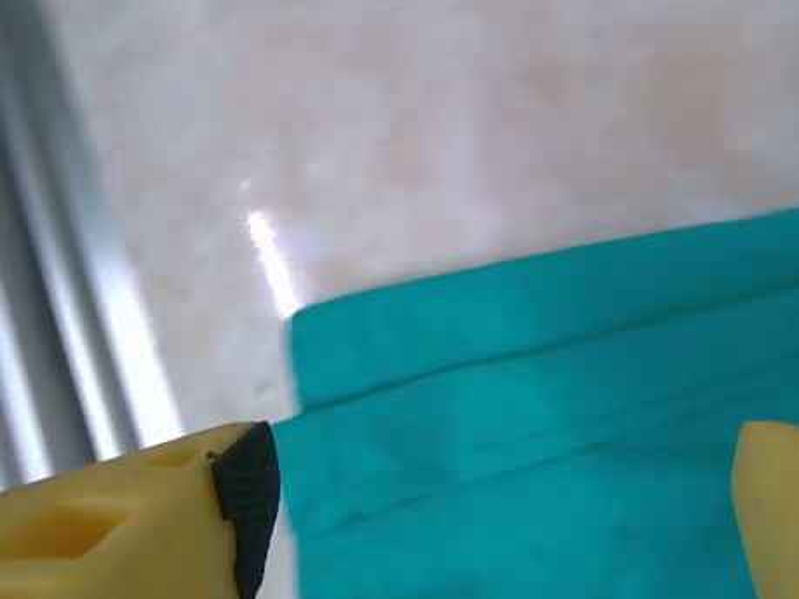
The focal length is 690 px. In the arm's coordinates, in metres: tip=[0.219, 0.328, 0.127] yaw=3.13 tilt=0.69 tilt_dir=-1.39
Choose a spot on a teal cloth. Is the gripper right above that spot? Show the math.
Teal cloth: at (514, 430)
Spot straight below the gripper: (560, 403)
Gap right in the picture ≈ -0.014 m
Gap up in the picture ≈ -0.008 m
Picture right, in the arm's axes = (cos(yaw), sin(yaw)) = (cos(3.13), sin(3.13)) = (-1.000, 0.012)
Picture up, in the arm's axes = (-sin(yaw), cos(yaw)) = (-0.012, -1.000)
Move = gap right * picture right + gap up * picture up = -0.014 * (-1.000, 0.012) + (-0.008) * (-0.012, -1.000) = (0.014, 0.008) m
Goal = tip + move = (0.219, 0.328) + (0.014, 0.008) = (0.233, 0.336) m
Length of the move = sqrt(0.014^2 + 0.008^2) = 0.016 m
Lined up (within 0.02 m)? 0.016 < 0.02, so yes
